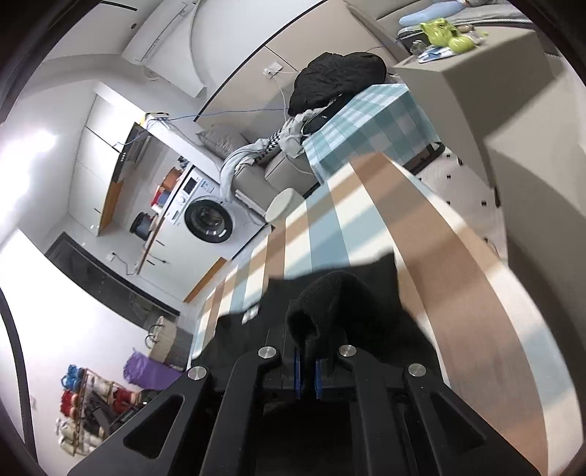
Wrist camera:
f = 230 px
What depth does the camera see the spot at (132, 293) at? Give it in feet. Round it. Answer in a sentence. Judging by eye, the spot at (132, 293) is 8ft from the camera.
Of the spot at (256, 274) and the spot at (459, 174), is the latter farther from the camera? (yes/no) yes
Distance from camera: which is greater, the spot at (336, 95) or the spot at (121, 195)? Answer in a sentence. Looking at the spot at (336, 95) and the spot at (121, 195), the one further back is the spot at (121, 195).
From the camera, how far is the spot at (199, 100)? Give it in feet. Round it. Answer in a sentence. In camera coordinates, the spot at (199, 100) has a depth of 6ft.
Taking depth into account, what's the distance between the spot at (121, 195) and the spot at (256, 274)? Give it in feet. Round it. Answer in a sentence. The distance from the spot at (121, 195) to the spot at (256, 274) is 9ft.
